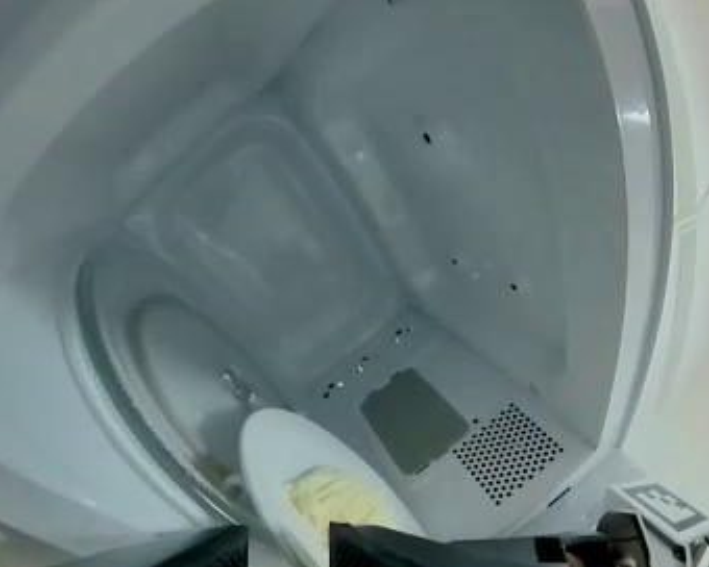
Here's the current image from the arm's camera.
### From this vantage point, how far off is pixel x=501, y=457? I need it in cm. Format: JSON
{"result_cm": 21}

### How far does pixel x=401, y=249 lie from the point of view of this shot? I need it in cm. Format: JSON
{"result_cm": 33}

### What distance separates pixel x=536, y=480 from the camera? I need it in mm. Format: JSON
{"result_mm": 185}

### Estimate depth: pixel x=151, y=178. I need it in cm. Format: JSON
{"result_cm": 23}

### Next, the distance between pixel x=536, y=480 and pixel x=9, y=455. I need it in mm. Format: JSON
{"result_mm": 281}

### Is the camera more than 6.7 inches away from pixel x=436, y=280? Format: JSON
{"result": true}

